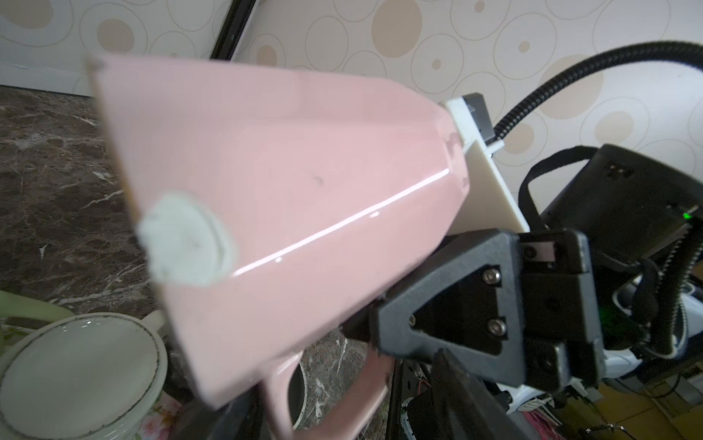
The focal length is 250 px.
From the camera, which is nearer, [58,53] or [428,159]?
[428,159]

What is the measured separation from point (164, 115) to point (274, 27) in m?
0.702

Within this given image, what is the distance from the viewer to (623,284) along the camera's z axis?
177 mm

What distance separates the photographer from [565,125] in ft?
1.637

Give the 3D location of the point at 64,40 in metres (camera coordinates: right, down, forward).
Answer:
(-0.459, -0.268, 0.389)

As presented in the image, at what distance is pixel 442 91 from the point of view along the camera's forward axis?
0.536 metres

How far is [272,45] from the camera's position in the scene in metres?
0.597

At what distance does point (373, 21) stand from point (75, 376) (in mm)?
656

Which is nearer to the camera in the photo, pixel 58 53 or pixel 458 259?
pixel 458 259

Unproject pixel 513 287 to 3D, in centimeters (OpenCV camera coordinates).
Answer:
(7.6, 2.9, 11.6)

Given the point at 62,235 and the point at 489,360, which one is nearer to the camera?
the point at 489,360

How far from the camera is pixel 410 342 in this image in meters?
0.092

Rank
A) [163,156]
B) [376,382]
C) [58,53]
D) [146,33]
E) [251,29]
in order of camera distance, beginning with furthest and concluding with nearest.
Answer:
1. [251,29]
2. [146,33]
3. [58,53]
4. [376,382]
5. [163,156]

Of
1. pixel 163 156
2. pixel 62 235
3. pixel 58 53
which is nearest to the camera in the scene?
pixel 163 156

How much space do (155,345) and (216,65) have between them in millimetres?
214

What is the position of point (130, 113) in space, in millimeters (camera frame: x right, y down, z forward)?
(-33, -15, 36)

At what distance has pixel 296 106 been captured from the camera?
0.163 feet

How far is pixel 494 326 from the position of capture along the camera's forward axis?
114mm

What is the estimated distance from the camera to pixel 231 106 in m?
0.043

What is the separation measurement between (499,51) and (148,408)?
27.08 inches

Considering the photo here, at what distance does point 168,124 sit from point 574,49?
2.214 feet

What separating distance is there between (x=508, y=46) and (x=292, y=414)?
64.2cm

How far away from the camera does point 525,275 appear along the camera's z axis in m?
0.122
